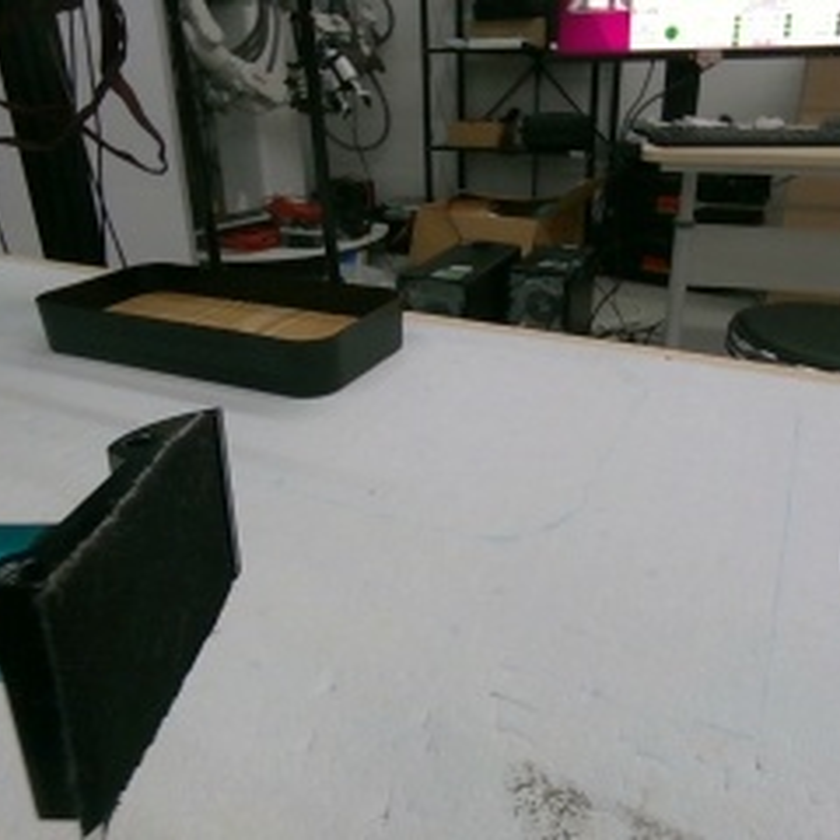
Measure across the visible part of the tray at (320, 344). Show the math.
Physical size ≈ 20.3 cm
Edge pixels: (39, 307), (397, 349)
Apparent size = sqrt((397 - 39)^2 + (349 - 307)^2) = 360 px
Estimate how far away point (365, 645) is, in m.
0.217
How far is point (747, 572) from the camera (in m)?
0.247
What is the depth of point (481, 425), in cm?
34.6
